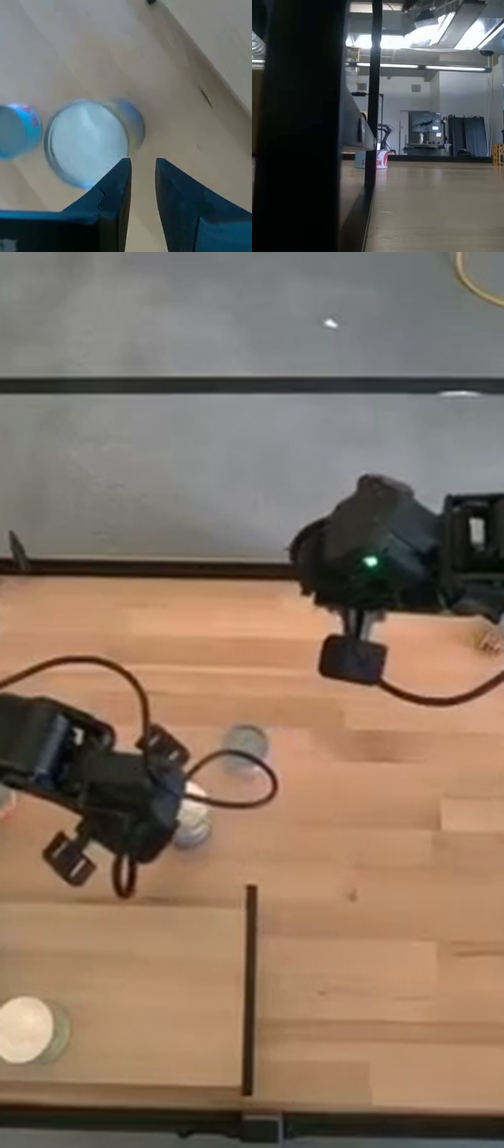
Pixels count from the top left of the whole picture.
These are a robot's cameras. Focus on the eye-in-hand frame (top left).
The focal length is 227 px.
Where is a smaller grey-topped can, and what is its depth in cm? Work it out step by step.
Location: (5, 131)
Edge pixels: (8, 104), (13, 157)
Size in the image = √((13 - 8)² + (157 - 104)²) = 53 px
Actual size ≈ 6.2 cm
Distance = focal length × actual size / size in the image = 227 × 6.2 / 53 = 26.6 cm
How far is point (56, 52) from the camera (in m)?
0.27
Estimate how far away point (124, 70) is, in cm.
25.2
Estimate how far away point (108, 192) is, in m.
0.07
